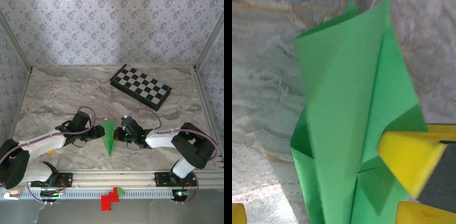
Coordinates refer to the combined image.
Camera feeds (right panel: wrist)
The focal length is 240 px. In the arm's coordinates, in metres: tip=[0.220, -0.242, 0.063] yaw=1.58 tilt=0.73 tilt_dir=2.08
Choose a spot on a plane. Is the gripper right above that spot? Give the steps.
Plane: pixel (347, 155)
Going straight down, the gripper lands at: (263, 180)
Offset right in the picture ≈ 0.044 m
Offset up in the picture ≈ 0.011 m
Picture right, in the arm's axes = (cos(yaw), sin(yaw)) = (cos(1.58), sin(1.58)) = (-0.009, 1.000)
Picture up, in the arm's axes = (-sin(yaw), cos(yaw)) = (-1.000, -0.009)
Move = offset right × picture right + offset up × picture up = 0.044 × (-0.009, 1.000) + 0.011 × (-1.000, -0.009) = (-0.011, 0.044) m
Target = tip + move = (0.220, -0.242) + (-0.011, 0.044) = (0.209, -0.198) m
Length of the move = √((-0.011)² + 0.044²) = 0.045 m
Lined up (within 0.02 m)? 0.045 ≥ 0.02, so no
